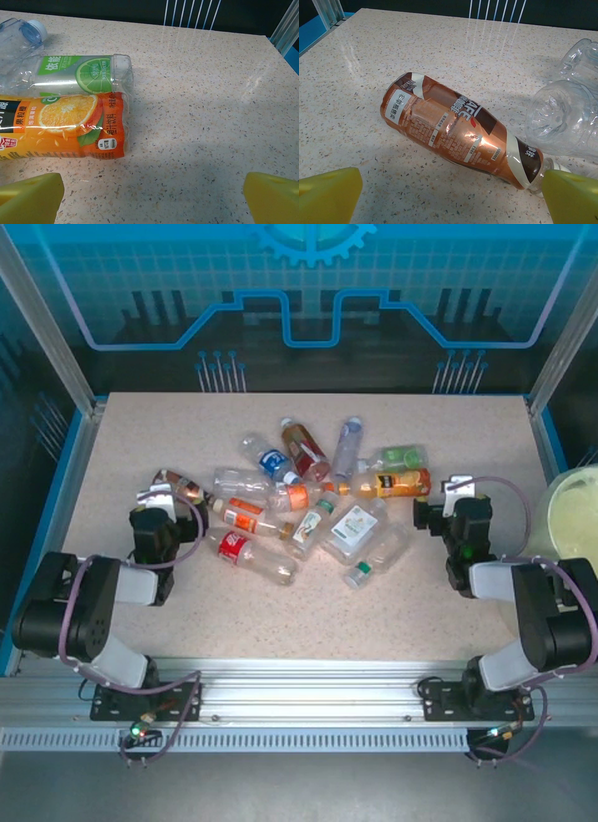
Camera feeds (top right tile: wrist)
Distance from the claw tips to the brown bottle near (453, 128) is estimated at 4.9cm.
